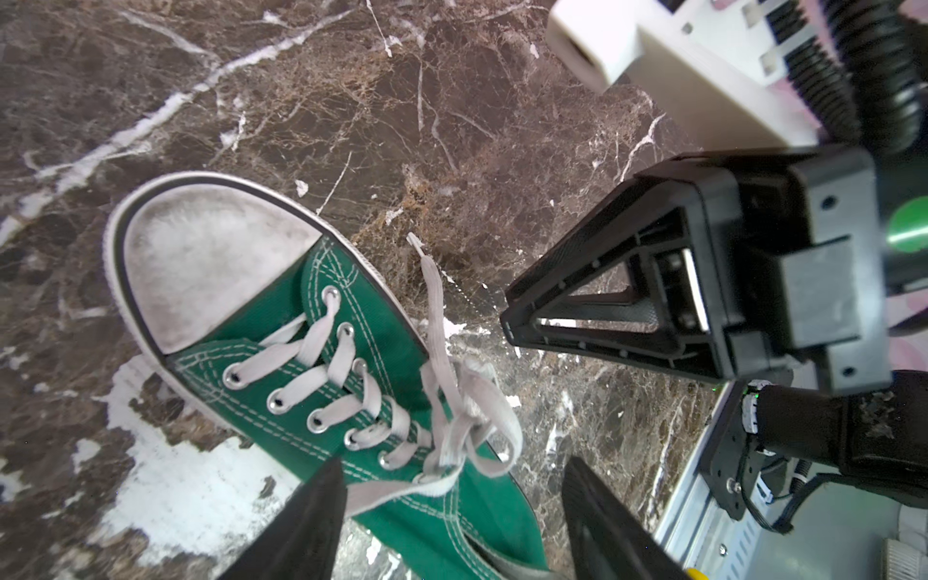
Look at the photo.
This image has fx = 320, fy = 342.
Is the gripper currently to the right of the shoe at (266, 319), so that it must move left? Return a boolean.

True

If the hand keeps moving straight where it points, how far until the fingertips are level with the shoe at (266, 319)? Tell me briefly.

0.052 m in the pointing direction.

